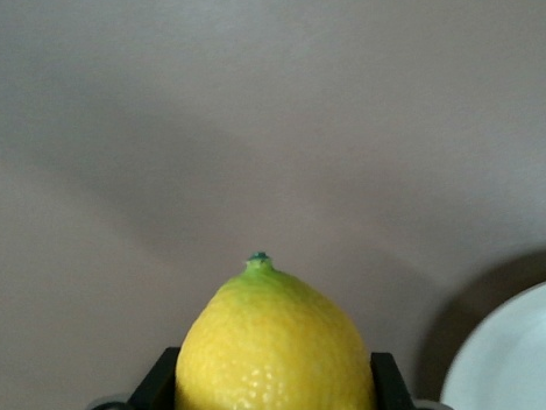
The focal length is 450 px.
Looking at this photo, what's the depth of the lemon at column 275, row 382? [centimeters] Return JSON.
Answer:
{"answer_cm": 12.3}
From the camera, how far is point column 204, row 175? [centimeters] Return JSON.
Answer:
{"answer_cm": 29.5}
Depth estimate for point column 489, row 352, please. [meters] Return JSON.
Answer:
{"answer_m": 0.285}
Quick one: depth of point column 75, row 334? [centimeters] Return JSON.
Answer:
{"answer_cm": 33.6}
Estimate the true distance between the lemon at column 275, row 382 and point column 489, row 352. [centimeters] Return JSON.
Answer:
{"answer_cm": 22.1}
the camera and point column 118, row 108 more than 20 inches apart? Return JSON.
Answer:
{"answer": false}
